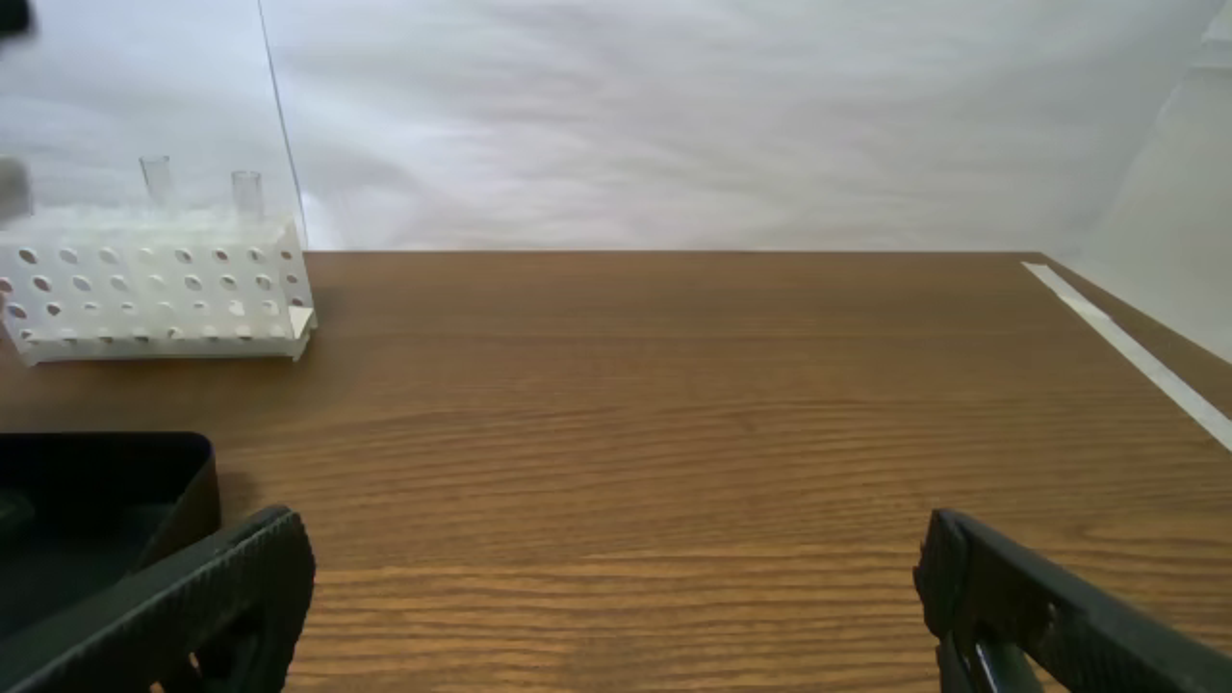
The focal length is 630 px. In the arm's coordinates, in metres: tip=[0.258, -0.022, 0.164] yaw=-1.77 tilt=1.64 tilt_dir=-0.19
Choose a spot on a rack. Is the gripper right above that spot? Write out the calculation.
Rack: pixel (158, 289)
Where the gripper would land: below the picture
Error right in the picture ≈ -0.317 m
Error up in the picture ≈ 0.285 m
Picture right, in the arm's axes = (cos(yaw), sin(yaw)) = (cos(-1.77), sin(-1.77)) = (-0.198, -0.980)
Picture up, in the arm's axes = (-sin(yaw), cos(yaw)) = (0.980, -0.198)
Move = error right × picture right + error up × picture up = -0.317 × (-0.198, -0.980) + 0.285 × (0.980, -0.198) = (0.342, 0.254) m
Target = tip + move = (0.258, -0.022) + (0.342, 0.254) = (0.600, 0.232) m
Length of the move = √(0.342² + 0.254²) = 0.426 m
Lined up (within 0.02 m)? 0.426 ≥ 0.02, so no
